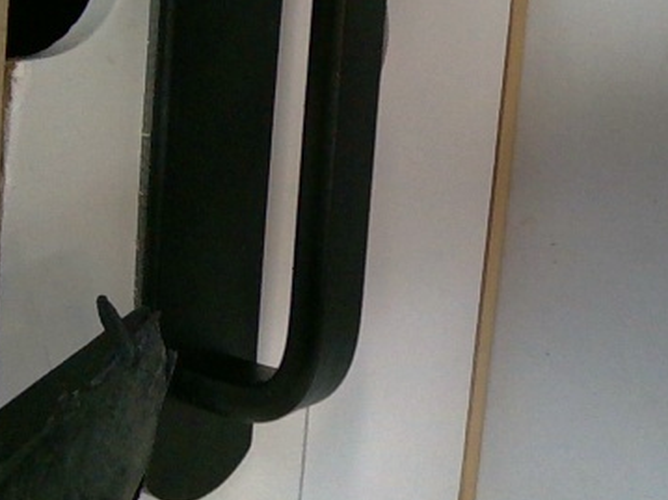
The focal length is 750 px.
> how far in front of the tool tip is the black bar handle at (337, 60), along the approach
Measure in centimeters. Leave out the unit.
3.8
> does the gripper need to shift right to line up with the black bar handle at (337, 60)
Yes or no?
No
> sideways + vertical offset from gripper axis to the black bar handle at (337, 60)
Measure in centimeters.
1.9 to the left; 2.6 up
